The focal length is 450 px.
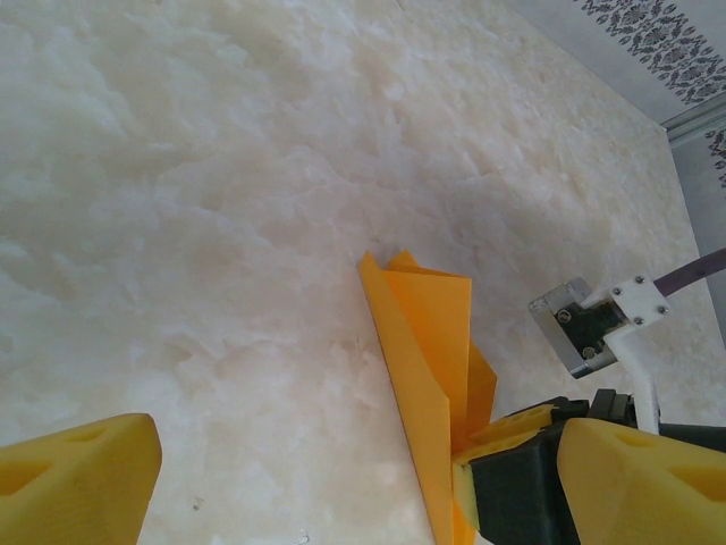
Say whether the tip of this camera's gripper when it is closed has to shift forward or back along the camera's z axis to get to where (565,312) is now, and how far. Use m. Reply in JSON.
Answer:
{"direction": "forward", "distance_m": 0.105}

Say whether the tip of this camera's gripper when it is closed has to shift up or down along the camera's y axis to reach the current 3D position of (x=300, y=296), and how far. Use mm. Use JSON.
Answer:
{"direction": "up", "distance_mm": 23}

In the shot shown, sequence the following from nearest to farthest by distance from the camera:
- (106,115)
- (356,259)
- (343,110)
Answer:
(106,115), (356,259), (343,110)

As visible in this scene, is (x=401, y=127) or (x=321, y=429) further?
(x=401, y=127)

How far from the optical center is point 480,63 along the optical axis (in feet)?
1.470

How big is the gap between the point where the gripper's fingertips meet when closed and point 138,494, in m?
0.045

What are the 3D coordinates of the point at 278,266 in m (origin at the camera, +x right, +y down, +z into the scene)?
(-0.043, -0.006, 0.252)

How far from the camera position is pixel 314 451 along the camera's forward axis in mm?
234

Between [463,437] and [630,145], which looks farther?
[630,145]

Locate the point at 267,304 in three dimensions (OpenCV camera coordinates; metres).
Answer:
(-0.048, 0.015, 0.242)

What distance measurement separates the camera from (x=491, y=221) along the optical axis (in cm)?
38.2

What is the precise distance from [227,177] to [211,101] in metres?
0.048

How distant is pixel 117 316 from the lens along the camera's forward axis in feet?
0.650

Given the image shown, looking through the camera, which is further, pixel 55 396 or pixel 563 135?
pixel 563 135

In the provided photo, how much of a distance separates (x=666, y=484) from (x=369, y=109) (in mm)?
311

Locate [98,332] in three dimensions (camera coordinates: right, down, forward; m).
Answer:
(-0.112, 0.024, 0.192)

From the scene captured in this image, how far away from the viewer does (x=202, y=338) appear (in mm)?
217

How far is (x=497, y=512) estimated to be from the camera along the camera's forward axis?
206 mm

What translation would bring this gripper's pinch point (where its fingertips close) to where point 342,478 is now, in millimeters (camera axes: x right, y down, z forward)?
(-8, 74, 144)

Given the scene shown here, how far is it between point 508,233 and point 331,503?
0.880ft

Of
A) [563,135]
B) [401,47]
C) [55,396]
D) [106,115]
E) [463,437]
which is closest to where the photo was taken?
[55,396]

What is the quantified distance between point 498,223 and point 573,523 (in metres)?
0.250

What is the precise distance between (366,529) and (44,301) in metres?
0.193

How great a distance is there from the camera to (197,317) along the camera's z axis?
218 millimetres

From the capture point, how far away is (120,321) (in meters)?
0.198

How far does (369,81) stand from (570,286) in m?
0.227

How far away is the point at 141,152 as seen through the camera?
0.225 metres
